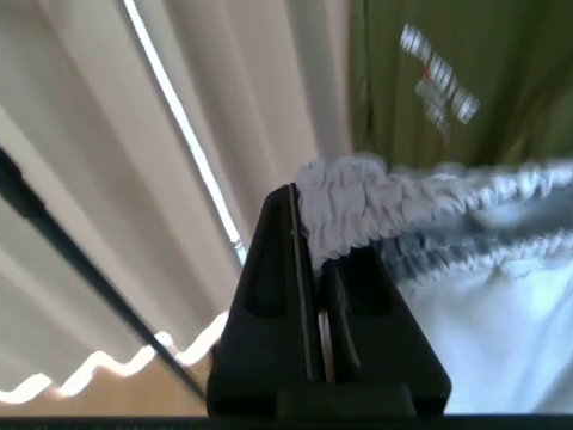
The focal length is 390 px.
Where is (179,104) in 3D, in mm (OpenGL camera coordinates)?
(-159, 165, -577)

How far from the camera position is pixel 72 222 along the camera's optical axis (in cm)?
66.1

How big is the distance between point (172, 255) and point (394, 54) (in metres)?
0.609

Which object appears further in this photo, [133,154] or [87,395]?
[87,395]

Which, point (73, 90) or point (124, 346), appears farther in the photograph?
point (124, 346)

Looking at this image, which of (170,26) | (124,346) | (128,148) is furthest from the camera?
(124,346)

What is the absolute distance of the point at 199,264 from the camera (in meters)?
0.903

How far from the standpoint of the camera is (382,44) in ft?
1.560

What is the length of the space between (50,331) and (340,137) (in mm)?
791

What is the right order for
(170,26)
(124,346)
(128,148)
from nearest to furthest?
(170,26)
(128,148)
(124,346)

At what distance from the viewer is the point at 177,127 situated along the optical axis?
60.5 centimetres

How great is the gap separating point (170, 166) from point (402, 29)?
1.393 feet

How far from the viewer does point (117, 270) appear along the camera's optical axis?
775mm

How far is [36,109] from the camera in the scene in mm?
540

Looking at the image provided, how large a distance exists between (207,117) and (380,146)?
0.263 m

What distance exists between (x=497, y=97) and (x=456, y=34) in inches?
2.78

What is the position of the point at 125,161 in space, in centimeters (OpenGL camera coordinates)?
(-28.2, 9.4, -67.9)

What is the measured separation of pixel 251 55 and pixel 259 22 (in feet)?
0.187

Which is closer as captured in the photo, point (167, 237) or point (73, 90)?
point (73, 90)

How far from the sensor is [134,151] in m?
0.669

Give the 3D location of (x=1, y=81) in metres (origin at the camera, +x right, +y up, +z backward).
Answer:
(-0.372, 0.174, -0.497)

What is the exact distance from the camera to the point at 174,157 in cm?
64.9

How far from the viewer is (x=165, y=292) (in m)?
0.885
